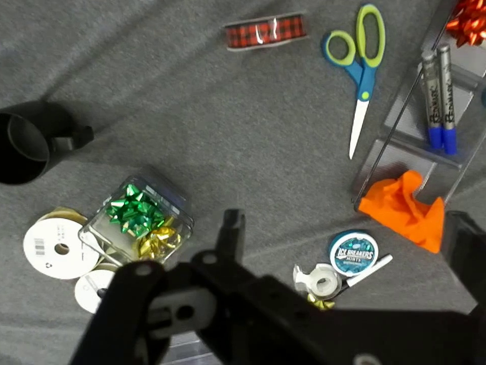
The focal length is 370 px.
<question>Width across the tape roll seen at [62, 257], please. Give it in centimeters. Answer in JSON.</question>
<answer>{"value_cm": 9.9}</answer>
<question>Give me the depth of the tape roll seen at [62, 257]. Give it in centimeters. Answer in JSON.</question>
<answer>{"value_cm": 53.8}</answer>
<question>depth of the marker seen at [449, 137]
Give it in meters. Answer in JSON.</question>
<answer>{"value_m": 0.522}</answer>
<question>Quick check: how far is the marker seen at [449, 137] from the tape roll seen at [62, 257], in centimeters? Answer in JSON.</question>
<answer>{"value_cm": 57.9}</answer>
